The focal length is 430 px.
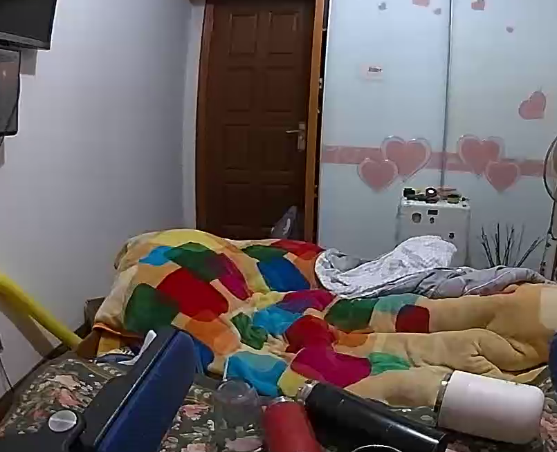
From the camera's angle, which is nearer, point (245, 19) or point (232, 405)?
point (232, 405)

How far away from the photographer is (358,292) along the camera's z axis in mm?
1151

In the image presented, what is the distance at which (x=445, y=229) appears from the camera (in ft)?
6.548

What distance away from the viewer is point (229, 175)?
10.306ft

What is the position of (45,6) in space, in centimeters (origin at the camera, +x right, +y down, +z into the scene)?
(-92.8, -78.2, 126.9)

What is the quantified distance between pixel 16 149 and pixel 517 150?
2510mm

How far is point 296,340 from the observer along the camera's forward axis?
0.948 meters

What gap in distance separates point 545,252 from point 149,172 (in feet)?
7.865

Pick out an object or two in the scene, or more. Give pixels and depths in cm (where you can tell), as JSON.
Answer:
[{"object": "white bottle", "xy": [492, 403], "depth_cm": 45.4}, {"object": "black flask", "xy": [371, 419], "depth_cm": 47.7}, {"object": "colourful patchwork quilt", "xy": [302, 310]}, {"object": "red bottle", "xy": [293, 439], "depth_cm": 45.5}, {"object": "clear glass", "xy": [236, 398]}]

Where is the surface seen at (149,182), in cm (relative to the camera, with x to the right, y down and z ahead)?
(-83.0, -26.2, 260.9)

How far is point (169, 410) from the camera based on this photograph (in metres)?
0.107

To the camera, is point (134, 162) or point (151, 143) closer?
point (134, 162)

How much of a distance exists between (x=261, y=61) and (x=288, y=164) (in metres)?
0.779

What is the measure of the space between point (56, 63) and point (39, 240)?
2.363 feet

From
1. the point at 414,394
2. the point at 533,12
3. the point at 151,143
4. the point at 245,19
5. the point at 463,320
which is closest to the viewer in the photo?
the point at 414,394

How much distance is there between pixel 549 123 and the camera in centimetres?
207.6

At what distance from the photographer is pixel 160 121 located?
8.811 ft

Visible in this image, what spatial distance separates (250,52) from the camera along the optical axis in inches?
115.07
